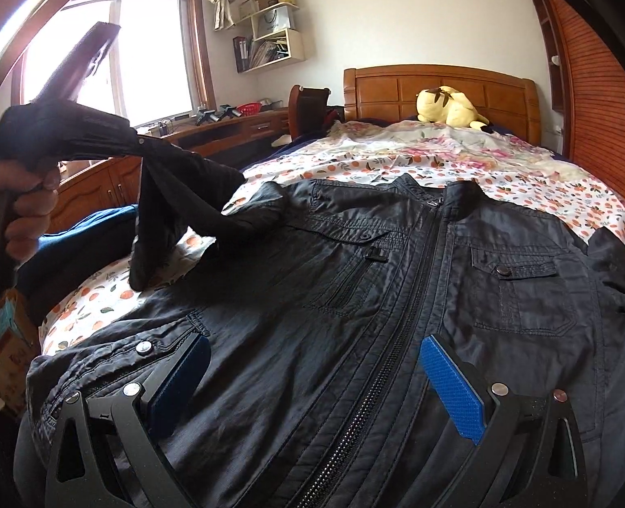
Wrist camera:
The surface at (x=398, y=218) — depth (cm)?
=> The surface at (x=398, y=218) sits about 33.2 centimetres away.
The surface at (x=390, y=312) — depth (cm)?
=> The surface at (x=390, y=312) sits about 20.0 centimetres away.
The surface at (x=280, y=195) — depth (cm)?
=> The surface at (x=280, y=195) sits about 38.4 centimetres away.
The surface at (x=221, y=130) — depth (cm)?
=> The surface at (x=221, y=130) sits about 135.8 centimetres away.
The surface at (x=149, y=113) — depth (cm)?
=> The surface at (x=149, y=113) sits about 127.4 centimetres away.
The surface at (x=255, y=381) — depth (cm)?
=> The surface at (x=255, y=381) sits about 15.6 centimetres away.
